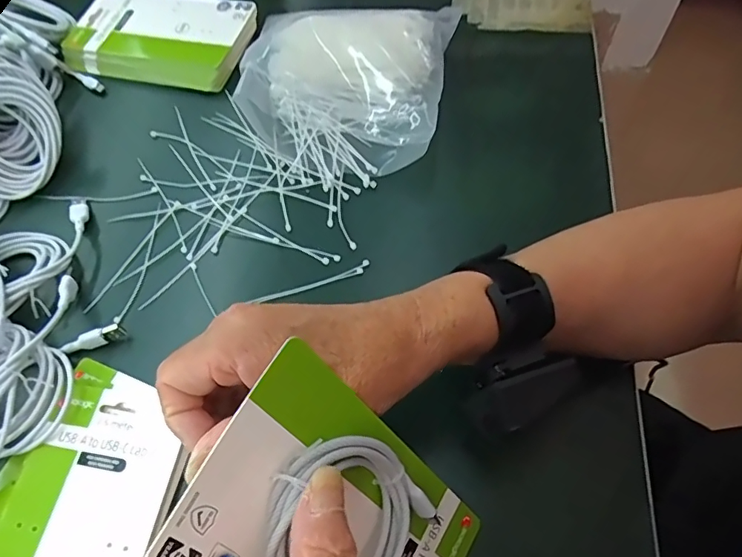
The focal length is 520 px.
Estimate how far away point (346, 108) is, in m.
0.424
